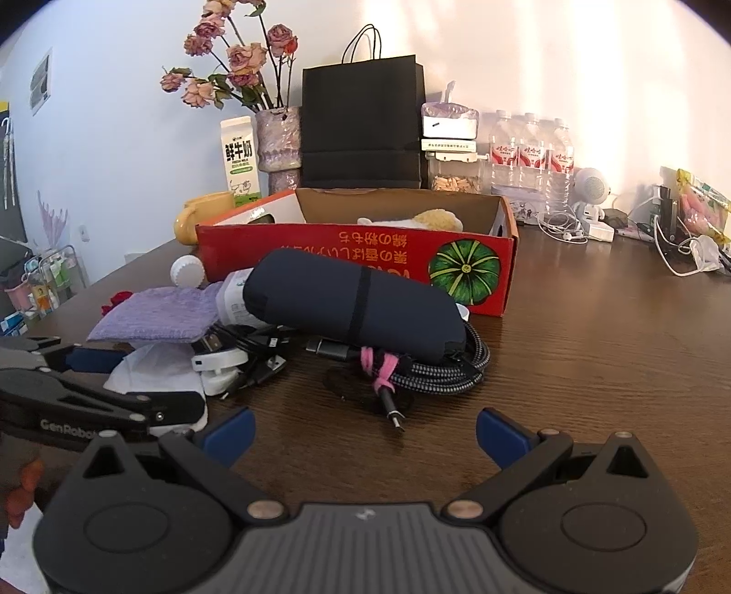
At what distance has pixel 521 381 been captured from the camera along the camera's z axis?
0.682 ft

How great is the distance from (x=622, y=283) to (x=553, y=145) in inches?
15.29

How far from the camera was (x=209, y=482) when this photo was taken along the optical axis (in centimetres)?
6.2

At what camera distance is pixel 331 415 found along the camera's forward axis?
0.633 feet

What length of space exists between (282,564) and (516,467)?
0.055 metres

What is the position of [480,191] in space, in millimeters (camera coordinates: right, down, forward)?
(217, -265, 585)

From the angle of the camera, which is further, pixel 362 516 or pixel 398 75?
pixel 398 75

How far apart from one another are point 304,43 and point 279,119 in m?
0.245

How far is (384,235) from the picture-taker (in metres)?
0.270

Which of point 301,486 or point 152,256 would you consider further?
point 152,256

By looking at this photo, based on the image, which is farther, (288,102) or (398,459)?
(288,102)

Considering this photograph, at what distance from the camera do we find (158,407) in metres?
0.145

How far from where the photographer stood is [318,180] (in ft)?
2.222

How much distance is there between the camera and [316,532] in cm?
4.9

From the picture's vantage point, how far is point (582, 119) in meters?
0.521

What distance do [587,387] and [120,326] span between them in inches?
13.09

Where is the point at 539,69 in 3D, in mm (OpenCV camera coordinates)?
(369, -559, 495)
